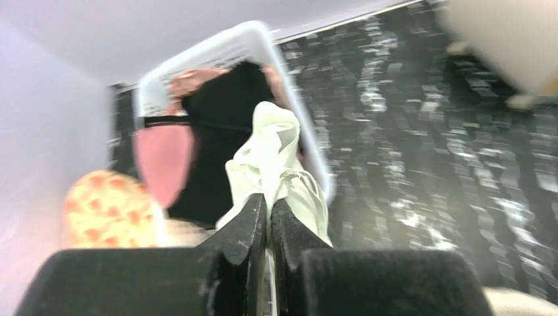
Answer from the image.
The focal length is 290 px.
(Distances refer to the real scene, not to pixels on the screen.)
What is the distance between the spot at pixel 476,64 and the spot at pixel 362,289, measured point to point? 550 millimetres
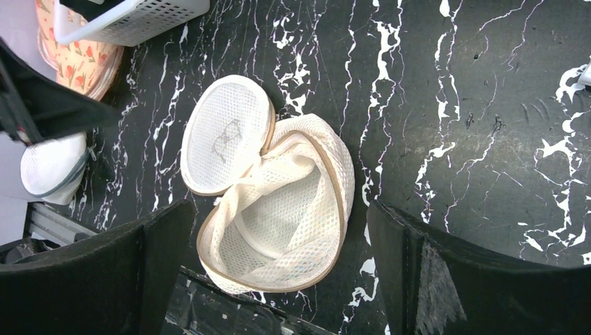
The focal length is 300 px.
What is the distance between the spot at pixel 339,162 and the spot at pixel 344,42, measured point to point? 161 millimetres
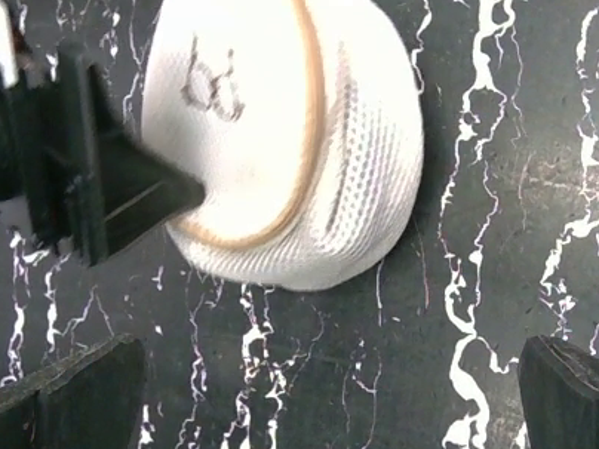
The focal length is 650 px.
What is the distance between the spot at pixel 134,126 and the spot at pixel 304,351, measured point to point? 197 millimetres
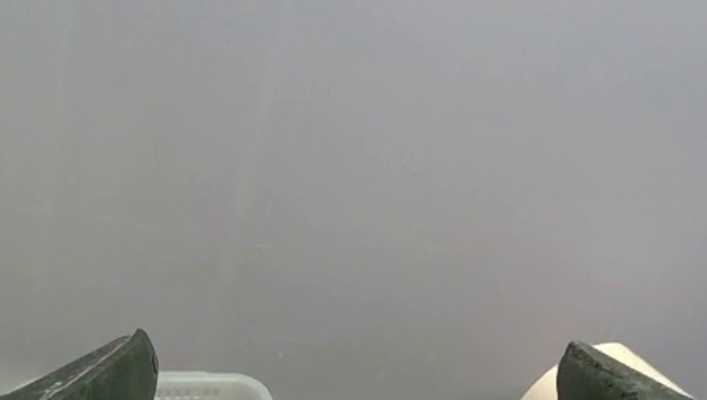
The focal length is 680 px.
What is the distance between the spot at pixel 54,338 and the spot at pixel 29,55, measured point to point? 320 millimetres
